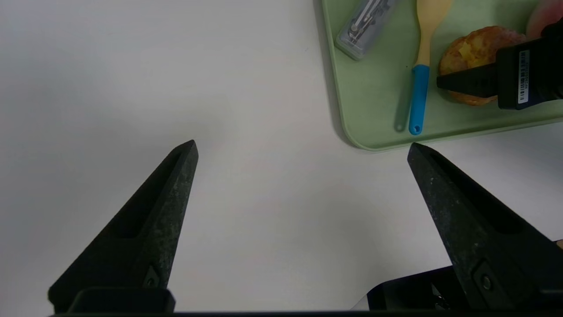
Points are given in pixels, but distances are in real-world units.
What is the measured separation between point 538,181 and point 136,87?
46.1 centimetres

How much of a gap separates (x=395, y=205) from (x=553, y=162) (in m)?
0.209

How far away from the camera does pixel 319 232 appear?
29.6 centimetres

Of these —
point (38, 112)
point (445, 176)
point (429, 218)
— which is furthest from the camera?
point (429, 218)

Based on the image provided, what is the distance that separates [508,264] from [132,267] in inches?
3.66

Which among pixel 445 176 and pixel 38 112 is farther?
pixel 38 112

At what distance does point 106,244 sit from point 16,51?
11.82 inches

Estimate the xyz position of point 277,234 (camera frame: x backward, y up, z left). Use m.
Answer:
(-0.290, -0.076, 0.003)

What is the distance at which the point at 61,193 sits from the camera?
263 millimetres

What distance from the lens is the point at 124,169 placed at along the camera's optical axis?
27.1 cm

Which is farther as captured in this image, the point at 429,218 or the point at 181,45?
the point at 429,218

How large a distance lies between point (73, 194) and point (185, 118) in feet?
0.413

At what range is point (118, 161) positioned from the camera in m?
0.270

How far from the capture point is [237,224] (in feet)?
0.934

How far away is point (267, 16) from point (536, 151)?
35.0 cm

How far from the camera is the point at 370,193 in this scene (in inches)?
11.99

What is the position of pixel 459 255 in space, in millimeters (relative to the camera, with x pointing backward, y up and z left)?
(-91, -31, -58)

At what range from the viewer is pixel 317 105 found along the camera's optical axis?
298 millimetres

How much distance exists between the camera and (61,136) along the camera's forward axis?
264mm

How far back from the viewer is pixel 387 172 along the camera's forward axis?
30.7cm

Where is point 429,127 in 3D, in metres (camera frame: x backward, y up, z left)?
(-0.313, 0.037, -0.165)

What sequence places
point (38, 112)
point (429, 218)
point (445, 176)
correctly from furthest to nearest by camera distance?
1. point (429, 218)
2. point (38, 112)
3. point (445, 176)
